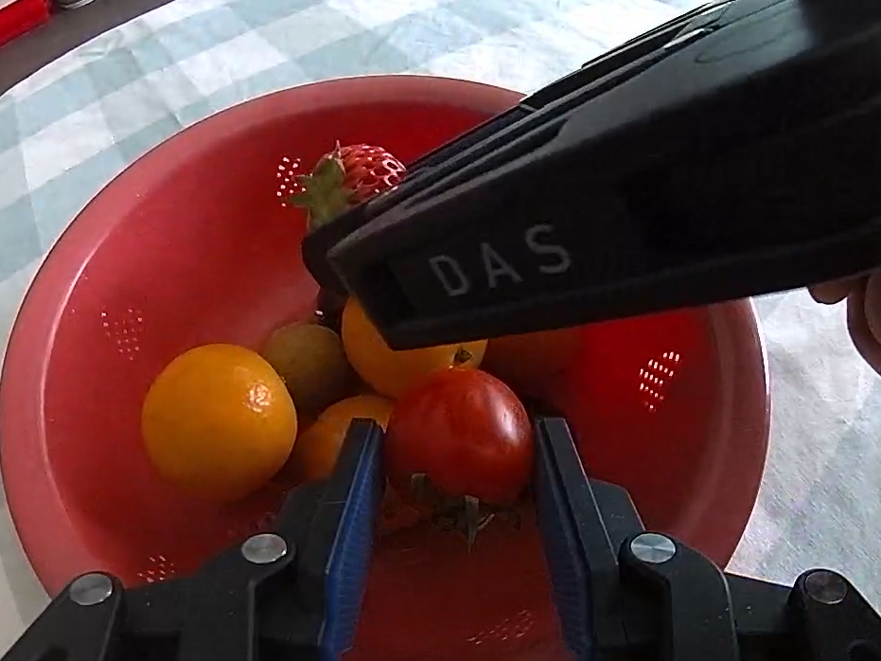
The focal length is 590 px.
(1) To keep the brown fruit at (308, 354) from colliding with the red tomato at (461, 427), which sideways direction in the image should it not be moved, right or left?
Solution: right
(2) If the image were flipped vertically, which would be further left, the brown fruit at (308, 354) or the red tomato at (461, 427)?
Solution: the brown fruit
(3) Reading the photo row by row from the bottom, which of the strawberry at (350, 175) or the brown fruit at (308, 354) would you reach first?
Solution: the brown fruit
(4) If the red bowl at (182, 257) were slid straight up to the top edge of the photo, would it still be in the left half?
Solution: yes
